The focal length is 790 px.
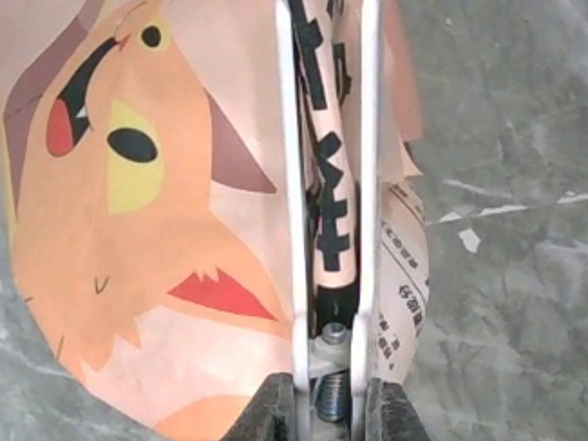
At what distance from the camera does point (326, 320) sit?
0.15 meters

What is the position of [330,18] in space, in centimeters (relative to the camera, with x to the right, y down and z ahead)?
(0.7, -3.4, 13.9)

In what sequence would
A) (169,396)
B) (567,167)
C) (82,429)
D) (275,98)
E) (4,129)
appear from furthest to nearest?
(82,429)
(567,167)
(4,129)
(169,396)
(275,98)

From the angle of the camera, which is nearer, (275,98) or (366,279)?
(366,279)

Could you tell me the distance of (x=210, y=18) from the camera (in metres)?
0.17

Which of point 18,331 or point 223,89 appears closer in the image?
point 223,89

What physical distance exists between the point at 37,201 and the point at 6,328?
0.13 m

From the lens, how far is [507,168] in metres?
0.28

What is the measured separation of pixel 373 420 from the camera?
120mm

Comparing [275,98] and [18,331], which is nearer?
[275,98]

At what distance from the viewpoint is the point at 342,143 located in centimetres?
13.8

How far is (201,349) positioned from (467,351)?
131 mm

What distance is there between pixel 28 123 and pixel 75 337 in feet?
0.19

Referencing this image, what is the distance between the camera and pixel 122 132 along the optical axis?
0.19 meters

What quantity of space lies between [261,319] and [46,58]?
3.52 inches

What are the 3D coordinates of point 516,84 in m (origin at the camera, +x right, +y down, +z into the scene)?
(0.078, -0.048, 0.275)

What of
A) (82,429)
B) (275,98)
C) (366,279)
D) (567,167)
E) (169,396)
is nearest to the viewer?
(366,279)

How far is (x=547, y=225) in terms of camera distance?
274 millimetres

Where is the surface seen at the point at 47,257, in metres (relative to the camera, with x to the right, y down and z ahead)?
(-0.061, 0.010, 0.202)

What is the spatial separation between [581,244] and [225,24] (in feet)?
0.53

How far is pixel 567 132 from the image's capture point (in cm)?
27.2

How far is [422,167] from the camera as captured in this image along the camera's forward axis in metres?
0.28

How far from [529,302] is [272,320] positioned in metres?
0.14
